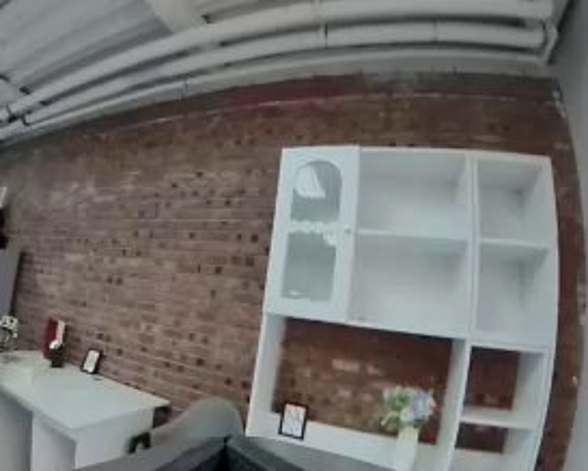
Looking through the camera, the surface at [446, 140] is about 1.50 m away.
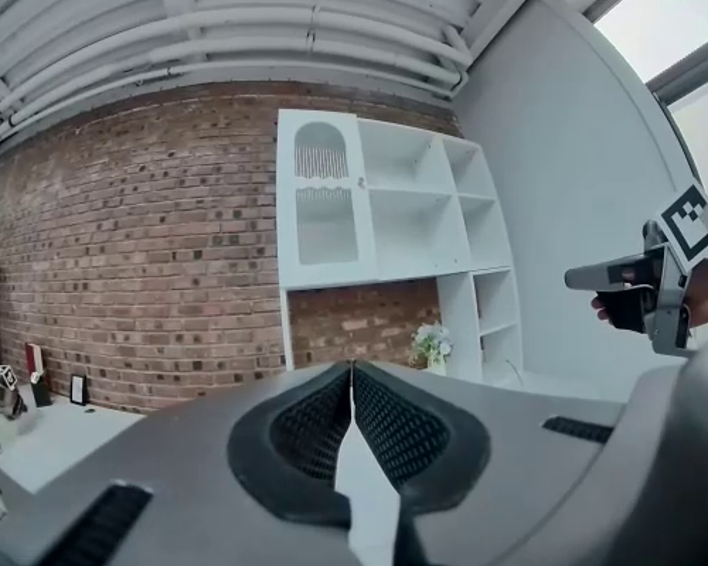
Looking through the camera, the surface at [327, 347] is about 0.91 m away.
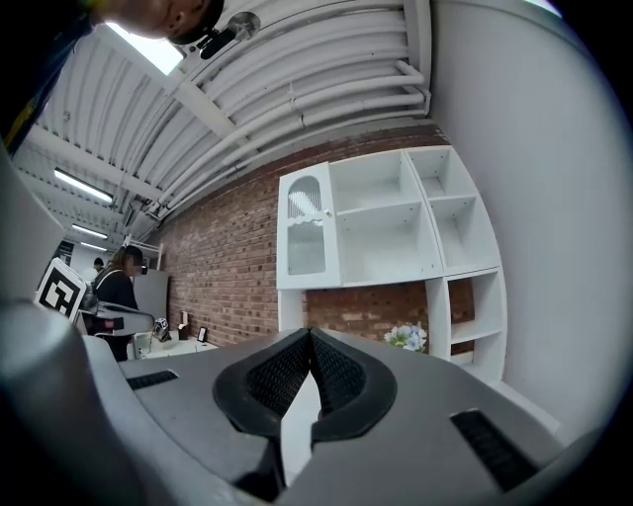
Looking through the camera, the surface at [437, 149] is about 0.55 m away.
